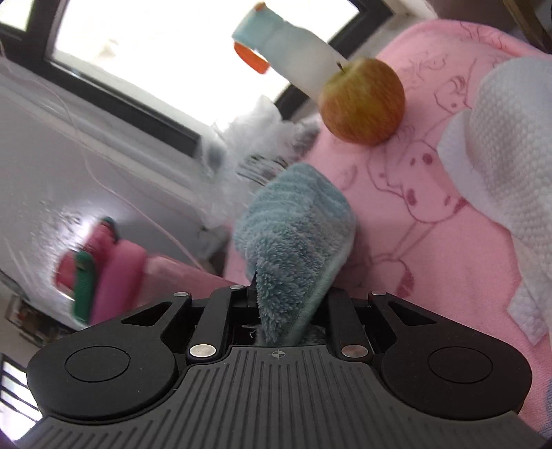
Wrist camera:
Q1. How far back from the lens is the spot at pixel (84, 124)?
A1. Roughly 394 millimeters.

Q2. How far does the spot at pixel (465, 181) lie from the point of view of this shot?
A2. The camera is 108 millimeters from the spot at pixel (465, 181).

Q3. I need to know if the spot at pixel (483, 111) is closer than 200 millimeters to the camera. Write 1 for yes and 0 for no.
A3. 1

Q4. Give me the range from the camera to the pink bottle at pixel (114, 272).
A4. Looks like 147 millimeters.

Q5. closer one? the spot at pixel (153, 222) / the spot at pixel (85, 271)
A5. Going with the spot at pixel (85, 271).

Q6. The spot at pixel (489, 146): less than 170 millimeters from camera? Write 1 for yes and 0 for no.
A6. 1

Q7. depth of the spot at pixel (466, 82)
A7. Roughly 131 millimeters.

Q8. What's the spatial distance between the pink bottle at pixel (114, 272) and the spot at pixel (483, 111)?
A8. roughly 236 millimeters

